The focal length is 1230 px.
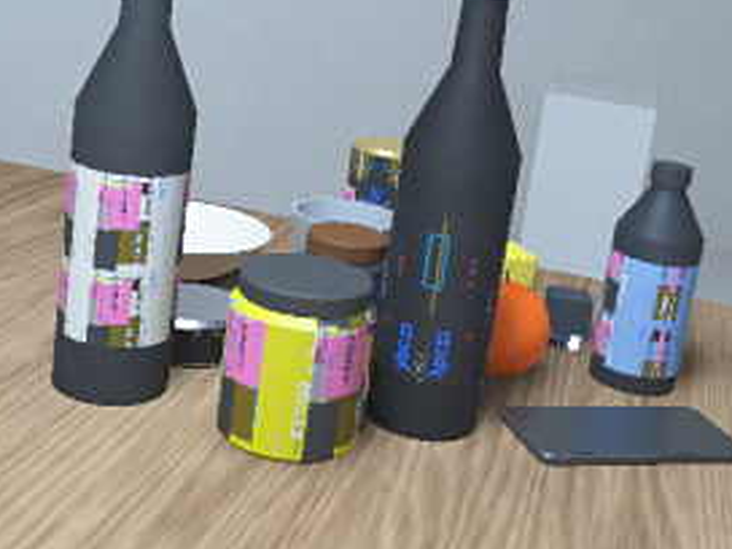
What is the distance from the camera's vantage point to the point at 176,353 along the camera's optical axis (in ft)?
2.78

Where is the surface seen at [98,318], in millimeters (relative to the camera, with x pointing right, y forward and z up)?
(-165, 763, -27)

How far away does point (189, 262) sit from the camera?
3.237 ft

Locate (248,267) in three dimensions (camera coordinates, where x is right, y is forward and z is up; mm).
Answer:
(-70, 740, 4)

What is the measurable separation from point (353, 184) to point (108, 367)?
35.6 cm

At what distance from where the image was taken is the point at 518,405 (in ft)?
2.87

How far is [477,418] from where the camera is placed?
824 mm

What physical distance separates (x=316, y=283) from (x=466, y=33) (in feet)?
0.59

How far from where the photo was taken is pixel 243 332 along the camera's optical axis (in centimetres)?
72.5

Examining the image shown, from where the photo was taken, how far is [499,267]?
2.562ft

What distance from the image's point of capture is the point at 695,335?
107.8 centimetres

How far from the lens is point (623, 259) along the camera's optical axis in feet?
2.98

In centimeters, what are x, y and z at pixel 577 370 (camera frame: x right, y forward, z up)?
(16.3, 95.7, -7.3)

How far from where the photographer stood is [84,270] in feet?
2.48

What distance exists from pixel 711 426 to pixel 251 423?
33.5 cm

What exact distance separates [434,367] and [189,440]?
0.16 m

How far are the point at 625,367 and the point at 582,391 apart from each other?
3.7cm
